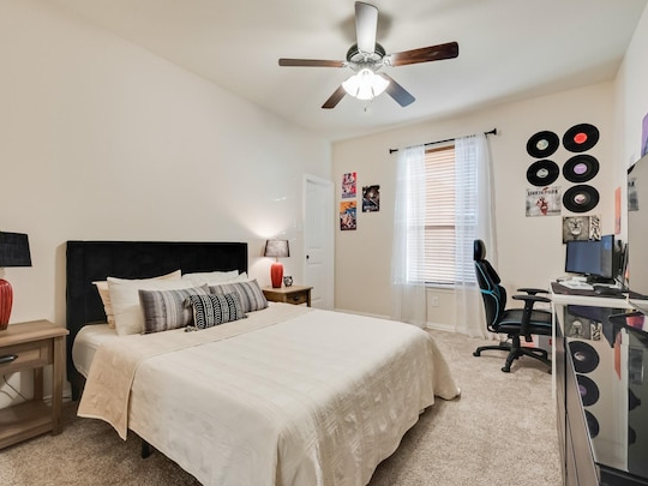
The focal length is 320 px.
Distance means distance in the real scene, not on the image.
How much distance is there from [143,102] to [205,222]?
1173mm

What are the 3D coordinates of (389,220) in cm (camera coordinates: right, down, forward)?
(96, -33, 459)

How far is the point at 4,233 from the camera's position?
6.24 feet

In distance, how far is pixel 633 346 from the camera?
1.28 meters

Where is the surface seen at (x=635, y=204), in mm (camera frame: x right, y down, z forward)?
(1517, -186, 1495)

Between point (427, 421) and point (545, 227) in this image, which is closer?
point (427, 421)

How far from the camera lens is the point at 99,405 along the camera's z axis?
1.84m

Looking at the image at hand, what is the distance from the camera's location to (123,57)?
2689 millimetres

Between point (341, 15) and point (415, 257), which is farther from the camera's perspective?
point (415, 257)

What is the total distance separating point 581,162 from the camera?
3248mm

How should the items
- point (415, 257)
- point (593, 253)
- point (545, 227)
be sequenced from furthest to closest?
point (415, 257) → point (545, 227) → point (593, 253)

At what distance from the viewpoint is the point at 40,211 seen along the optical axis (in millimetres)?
2266

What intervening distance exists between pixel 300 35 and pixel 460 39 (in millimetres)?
1278

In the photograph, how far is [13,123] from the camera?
85.1 inches

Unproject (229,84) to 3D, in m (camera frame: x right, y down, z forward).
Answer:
(-0.98, -1.66, 3.37)

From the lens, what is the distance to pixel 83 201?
8.11ft

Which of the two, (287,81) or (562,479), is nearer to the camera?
(562,479)

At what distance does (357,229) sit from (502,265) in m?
2.05

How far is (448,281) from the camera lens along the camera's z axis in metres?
4.10

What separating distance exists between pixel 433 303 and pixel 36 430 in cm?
391

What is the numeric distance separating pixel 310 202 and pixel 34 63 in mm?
3098

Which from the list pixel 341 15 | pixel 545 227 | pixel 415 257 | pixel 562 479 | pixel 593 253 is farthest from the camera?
pixel 415 257

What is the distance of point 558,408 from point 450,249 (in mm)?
2403
